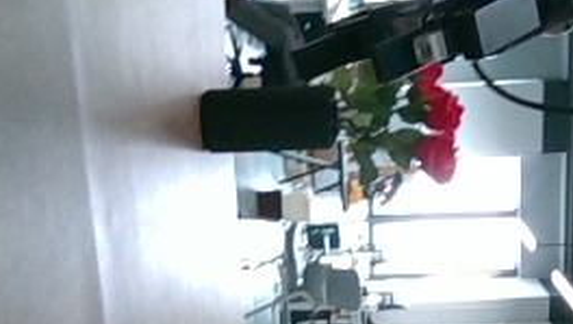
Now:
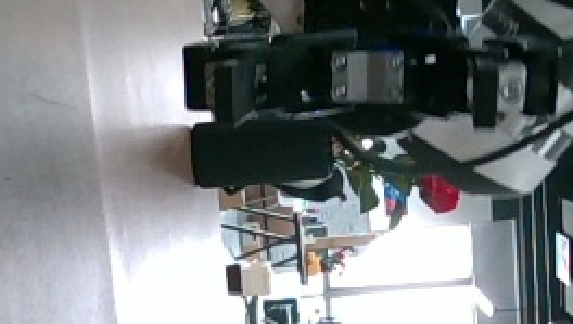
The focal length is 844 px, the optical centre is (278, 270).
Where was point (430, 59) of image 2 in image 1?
moved
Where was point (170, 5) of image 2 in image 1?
out of view
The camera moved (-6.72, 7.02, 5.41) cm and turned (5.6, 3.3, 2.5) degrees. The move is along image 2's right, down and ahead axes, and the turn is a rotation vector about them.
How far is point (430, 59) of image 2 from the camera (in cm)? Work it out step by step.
Match in image 1: it moved, so can't triangulate
Depth by eye: about 37.2 cm
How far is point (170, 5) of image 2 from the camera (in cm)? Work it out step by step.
Match in image 1: out of view, so can't triangulate
Depth by eye: about 111.9 cm
